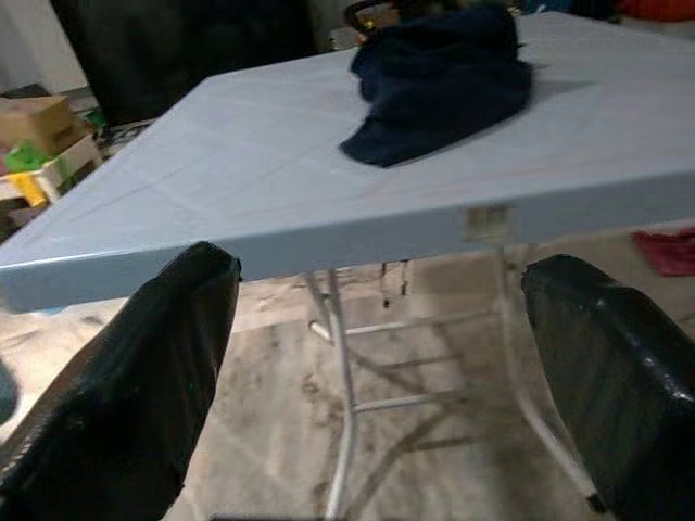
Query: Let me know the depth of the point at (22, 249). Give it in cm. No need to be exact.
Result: around 34 cm
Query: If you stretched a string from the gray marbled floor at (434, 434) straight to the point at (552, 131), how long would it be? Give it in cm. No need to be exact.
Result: around 72 cm
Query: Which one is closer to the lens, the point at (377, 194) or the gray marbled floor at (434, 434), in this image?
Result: the point at (377, 194)
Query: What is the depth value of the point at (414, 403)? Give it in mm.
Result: around 877 mm
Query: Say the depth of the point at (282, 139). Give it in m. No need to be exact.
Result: around 0.47 m
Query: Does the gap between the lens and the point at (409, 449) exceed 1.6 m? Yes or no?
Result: no
